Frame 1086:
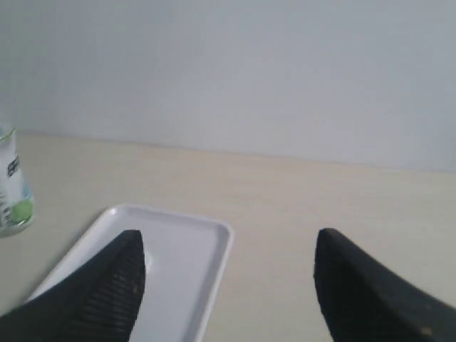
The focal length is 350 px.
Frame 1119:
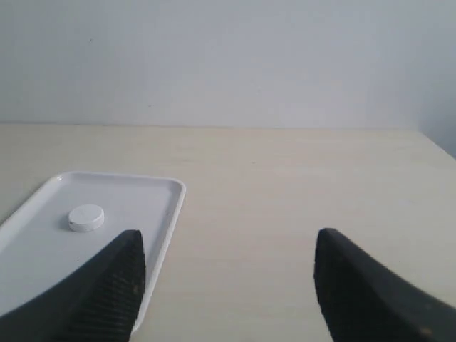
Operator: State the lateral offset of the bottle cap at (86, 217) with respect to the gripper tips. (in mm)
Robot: 165 to the left
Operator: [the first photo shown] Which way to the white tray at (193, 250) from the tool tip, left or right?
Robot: left
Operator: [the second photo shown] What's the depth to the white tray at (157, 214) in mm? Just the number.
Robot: 450
